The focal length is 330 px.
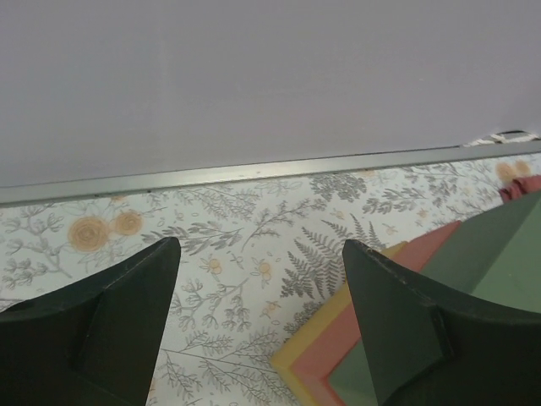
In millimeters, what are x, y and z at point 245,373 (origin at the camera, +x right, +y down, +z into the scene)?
(-19, 172, 339)

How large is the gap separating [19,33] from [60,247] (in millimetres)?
211

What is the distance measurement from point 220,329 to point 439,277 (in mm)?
224

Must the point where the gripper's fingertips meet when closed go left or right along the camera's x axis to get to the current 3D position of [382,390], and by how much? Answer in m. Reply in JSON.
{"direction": "right", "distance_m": 0.038}

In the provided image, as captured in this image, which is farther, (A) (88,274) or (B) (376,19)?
(A) (88,274)

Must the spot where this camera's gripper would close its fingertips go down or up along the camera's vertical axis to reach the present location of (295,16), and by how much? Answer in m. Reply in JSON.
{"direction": "up", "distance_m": 0.156}

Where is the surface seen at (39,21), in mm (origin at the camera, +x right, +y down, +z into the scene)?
(-137, -112, 199)

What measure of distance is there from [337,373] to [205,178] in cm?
28.0

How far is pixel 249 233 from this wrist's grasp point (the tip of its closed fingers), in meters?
0.245

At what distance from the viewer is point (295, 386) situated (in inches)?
11.79

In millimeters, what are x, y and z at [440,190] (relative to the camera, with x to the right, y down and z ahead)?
(260, -23, 483)

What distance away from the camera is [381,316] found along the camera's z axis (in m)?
0.103

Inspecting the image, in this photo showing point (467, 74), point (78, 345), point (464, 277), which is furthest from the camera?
point (467, 74)

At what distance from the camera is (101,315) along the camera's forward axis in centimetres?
8.0

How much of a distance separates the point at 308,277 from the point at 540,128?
52.4 cm

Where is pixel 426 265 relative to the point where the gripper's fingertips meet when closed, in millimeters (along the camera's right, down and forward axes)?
(127, 28, 106)

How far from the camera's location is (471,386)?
0.062 meters

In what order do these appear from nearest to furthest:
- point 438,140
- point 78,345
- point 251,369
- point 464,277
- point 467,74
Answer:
point 78,345 → point 464,277 → point 251,369 → point 467,74 → point 438,140

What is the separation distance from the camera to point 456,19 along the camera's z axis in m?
0.279

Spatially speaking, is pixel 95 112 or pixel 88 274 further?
pixel 88 274

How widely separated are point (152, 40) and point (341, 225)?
11.79 inches

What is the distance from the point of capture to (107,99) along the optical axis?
0.906 ft

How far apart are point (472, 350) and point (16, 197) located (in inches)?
16.52

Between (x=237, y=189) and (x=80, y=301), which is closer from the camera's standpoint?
(x=80, y=301)

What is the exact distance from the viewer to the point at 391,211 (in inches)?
17.78

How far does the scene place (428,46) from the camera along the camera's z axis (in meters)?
0.308

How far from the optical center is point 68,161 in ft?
1.133
